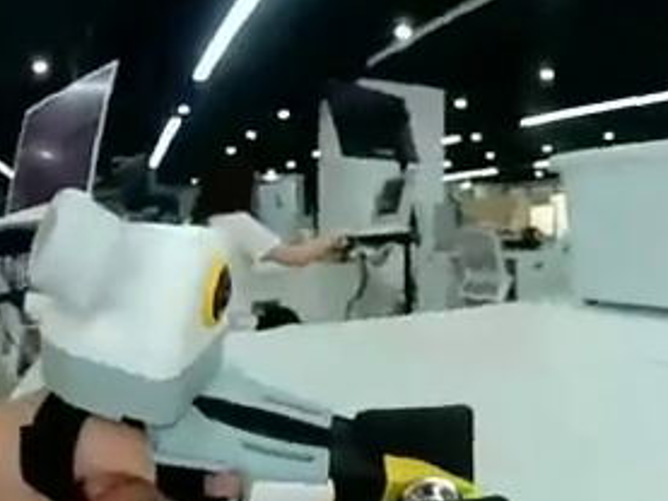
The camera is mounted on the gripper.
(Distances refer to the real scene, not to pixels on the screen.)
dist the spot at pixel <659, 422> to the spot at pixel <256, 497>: 26 centimetres
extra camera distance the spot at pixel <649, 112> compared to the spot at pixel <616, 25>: 57 centimetres
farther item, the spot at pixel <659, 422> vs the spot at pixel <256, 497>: The spot at pixel <659, 422>
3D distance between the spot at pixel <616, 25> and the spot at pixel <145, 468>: 478 centimetres
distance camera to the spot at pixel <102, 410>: 16 centimetres
